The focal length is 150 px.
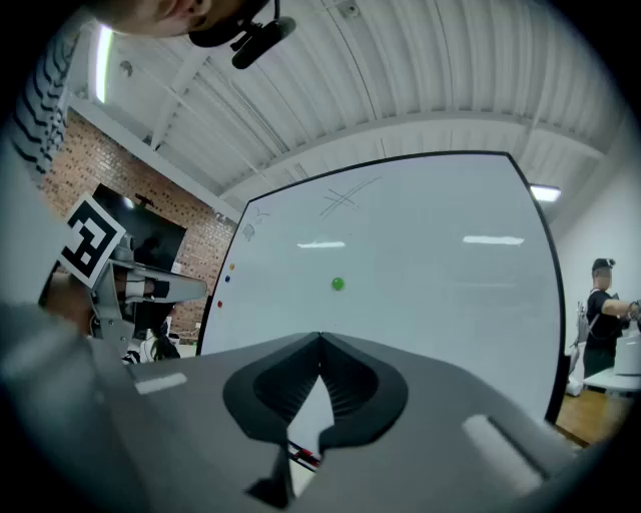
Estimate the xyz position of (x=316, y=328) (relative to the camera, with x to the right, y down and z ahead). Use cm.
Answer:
(-1.0, 17.7, 34.2)

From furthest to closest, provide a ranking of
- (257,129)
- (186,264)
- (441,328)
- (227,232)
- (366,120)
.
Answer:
1. (227,232)
2. (186,264)
3. (257,129)
4. (366,120)
5. (441,328)

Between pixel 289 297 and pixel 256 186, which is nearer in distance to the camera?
pixel 289 297

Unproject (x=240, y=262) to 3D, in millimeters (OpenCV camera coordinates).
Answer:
(-348, 33, 611)

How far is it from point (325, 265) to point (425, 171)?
0.40 metres

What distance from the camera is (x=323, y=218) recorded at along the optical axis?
475 millimetres

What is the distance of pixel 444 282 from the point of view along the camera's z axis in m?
0.25

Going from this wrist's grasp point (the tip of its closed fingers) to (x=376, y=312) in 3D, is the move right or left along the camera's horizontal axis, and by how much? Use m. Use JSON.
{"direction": "right", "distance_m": 0.122}

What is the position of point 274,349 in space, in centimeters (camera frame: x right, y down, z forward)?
(-2.6, 5.4, 7.6)

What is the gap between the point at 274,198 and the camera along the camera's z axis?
674mm

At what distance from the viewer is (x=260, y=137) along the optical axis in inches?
58.37

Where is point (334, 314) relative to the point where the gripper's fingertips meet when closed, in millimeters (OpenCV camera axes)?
(37, 86, 231)

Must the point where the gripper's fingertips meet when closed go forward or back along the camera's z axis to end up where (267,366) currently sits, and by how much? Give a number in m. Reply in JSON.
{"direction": "back", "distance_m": 0.048}

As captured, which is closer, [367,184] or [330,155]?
[367,184]

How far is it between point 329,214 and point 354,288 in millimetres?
245

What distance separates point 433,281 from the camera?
0.864 ft

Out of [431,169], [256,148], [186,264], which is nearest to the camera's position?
[431,169]

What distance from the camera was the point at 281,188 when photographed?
0.68m

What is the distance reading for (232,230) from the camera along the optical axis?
8.219 ft

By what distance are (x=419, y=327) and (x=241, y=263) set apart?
0.65 m

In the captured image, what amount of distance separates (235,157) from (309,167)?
105.5cm

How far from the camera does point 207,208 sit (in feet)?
6.96

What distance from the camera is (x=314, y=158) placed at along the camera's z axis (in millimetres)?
1723

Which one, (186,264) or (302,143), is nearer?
(302,143)

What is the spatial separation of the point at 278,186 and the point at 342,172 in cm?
196.0

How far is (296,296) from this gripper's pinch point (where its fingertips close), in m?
0.31

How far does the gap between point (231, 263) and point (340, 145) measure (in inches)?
60.24
